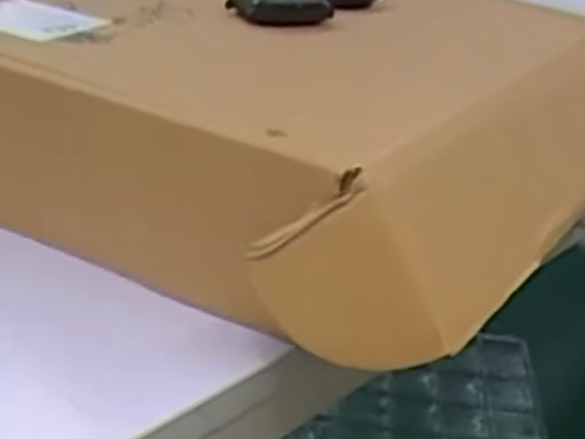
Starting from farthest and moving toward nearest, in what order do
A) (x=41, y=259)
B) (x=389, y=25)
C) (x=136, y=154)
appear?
(x=389, y=25), (x=41, y=259), (x=136, y=154)

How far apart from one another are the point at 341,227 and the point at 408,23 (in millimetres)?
300

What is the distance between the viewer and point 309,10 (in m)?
0.576

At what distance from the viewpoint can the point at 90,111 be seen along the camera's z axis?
0.417 meters

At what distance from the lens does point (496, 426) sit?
115.1 centimetres

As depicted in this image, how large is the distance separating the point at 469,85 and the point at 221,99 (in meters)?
0.183

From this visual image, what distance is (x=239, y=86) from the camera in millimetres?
583

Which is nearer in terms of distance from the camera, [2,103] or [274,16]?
[2,103]

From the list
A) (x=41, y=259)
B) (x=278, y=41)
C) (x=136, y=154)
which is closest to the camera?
(x=136, y=154)

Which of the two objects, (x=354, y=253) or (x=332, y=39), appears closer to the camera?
(x=354, y=253)

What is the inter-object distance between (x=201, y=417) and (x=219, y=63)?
0.255 m

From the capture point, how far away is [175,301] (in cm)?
43.9

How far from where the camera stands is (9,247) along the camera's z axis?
1.557ft

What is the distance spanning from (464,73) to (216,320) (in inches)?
12.56

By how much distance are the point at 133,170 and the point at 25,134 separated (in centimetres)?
5.4

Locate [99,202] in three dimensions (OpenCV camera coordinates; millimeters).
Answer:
(-86, -7, 454)

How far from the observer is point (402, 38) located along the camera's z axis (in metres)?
0.641

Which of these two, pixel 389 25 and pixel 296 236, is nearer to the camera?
pixel 296 236

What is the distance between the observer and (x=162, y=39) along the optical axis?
541 mm

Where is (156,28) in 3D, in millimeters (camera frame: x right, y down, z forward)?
(-72, -101, 545)

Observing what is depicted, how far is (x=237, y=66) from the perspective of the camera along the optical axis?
1.883ft

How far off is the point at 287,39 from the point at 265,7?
0.021m

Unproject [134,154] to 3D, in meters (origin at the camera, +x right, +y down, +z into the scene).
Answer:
(-0.065, -0.027, 0.422)
